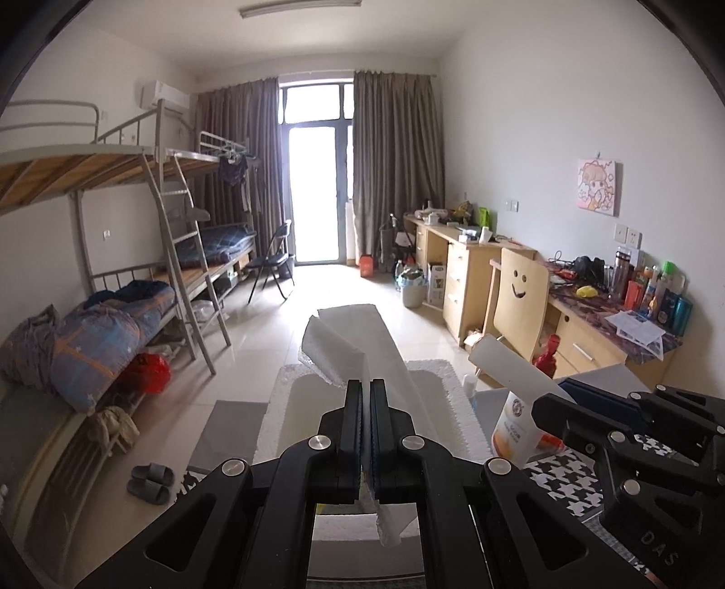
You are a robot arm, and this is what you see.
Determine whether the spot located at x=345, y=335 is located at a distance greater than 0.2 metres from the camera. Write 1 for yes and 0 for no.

0

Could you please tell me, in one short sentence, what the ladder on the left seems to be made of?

The ladder seems to be made of metal.

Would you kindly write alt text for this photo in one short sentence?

Black gripper jaws in front of a white foam box in a bright room with bunk beds and desks.

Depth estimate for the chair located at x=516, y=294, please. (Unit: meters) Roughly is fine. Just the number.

1.1

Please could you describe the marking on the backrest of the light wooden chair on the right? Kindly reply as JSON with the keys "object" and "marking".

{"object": "wooden chair backrest", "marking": "smiley face"}

